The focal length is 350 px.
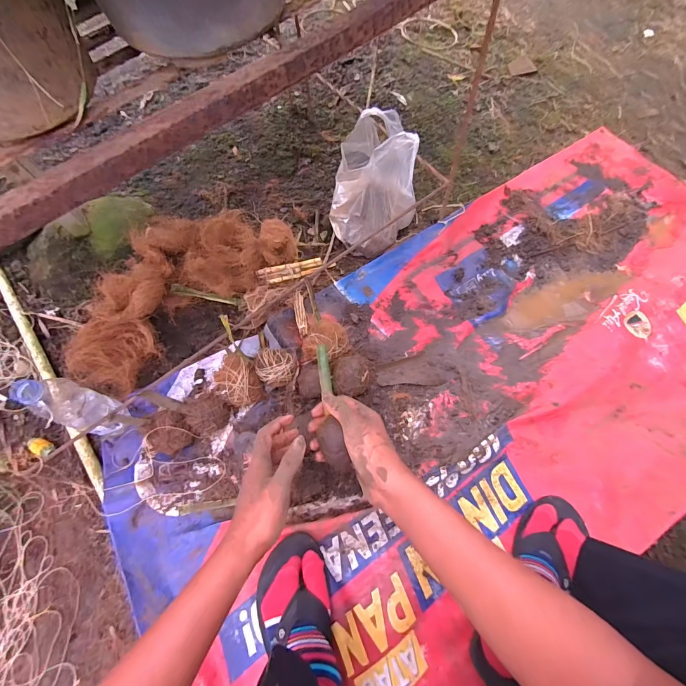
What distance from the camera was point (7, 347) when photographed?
76.5 centimetres

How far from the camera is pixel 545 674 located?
29.5 cm

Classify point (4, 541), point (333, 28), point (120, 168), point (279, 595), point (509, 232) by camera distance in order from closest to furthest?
point (120, 168) < point (333, 28) < point (279, 595) < point (4, 541) < point (509, 232)

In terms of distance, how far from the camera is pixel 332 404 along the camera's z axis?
0.413 meters

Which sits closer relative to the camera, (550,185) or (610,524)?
(610,524)

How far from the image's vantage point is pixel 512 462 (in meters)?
0.649

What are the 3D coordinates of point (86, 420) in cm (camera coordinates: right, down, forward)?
(-45.0, 13.6, 62.2)

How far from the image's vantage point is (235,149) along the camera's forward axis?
962 mm

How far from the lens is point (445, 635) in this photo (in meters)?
0.535

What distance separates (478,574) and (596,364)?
0.554m

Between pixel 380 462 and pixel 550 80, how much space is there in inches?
50.36

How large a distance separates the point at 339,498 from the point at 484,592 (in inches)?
12.74

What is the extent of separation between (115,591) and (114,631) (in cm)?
5.6

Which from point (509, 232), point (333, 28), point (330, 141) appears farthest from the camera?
point (330, 141)

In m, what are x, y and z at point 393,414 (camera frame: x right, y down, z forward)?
(0.098, 0.140, 0.688)

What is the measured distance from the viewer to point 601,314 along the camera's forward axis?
0.744m

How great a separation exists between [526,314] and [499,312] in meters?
0.060

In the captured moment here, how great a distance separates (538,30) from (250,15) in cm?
138.6

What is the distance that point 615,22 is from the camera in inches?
47.72

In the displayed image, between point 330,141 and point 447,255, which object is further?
point 330,141

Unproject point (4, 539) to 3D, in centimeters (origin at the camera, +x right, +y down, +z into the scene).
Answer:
(-61.2, 35.4, 64.1)

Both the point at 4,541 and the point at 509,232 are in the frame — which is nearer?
the point at 4,541

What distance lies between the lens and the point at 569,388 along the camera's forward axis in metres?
0.690
